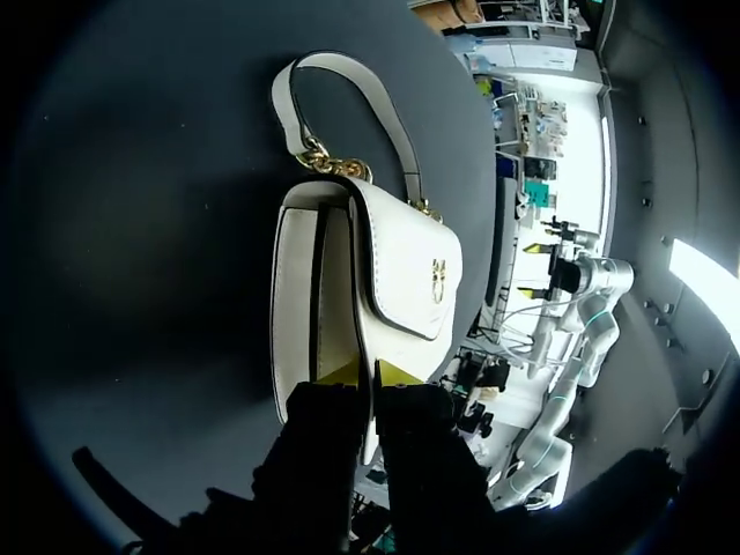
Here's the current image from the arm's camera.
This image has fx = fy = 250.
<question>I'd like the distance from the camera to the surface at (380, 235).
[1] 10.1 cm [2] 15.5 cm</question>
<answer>1</answer>
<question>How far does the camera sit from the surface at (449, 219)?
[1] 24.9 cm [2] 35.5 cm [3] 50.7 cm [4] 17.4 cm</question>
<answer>2</answer>
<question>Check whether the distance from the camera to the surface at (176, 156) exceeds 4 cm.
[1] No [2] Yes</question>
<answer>2</answer>
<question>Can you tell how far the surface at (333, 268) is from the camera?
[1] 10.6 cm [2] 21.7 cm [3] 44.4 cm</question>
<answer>1</answer>
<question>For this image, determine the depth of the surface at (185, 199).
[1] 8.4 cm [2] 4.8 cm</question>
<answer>1</answer>
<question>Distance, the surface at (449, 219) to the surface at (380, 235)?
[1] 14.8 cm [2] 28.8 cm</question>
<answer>2</answer>
